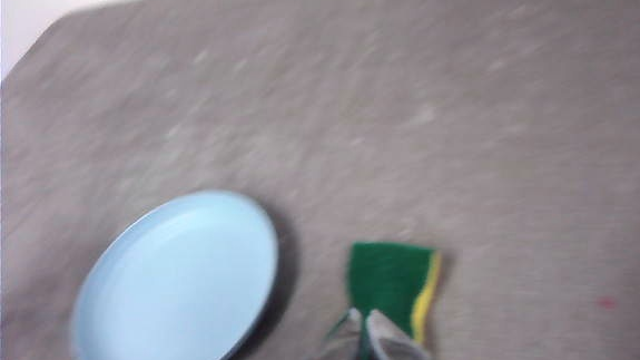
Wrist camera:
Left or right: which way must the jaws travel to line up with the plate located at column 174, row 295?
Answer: left
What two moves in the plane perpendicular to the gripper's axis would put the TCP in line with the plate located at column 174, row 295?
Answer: 0.173 m to the left, 0.149 m down
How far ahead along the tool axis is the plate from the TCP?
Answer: roughly 0.291 m
